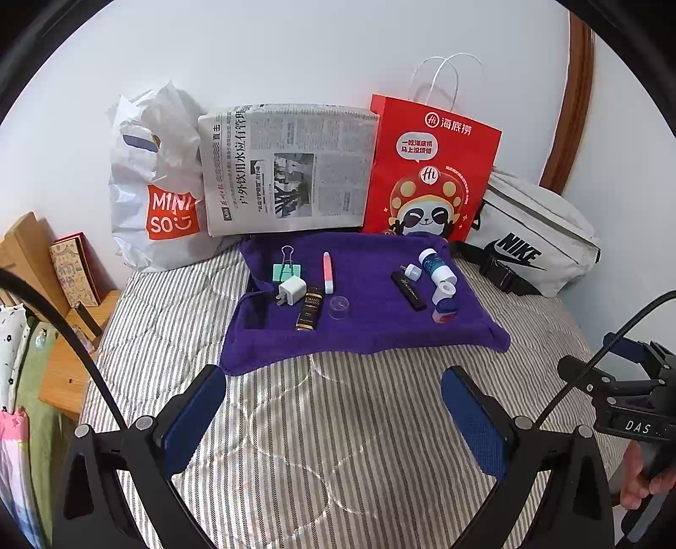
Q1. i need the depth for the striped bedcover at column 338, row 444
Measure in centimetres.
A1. 23.3 centimetres

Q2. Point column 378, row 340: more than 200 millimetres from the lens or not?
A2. Yes

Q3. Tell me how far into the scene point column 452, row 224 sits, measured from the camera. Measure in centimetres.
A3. 45.8 centimetres

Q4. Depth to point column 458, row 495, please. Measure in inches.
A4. 7.4 inches

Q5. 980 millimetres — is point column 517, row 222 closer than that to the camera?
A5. Yes

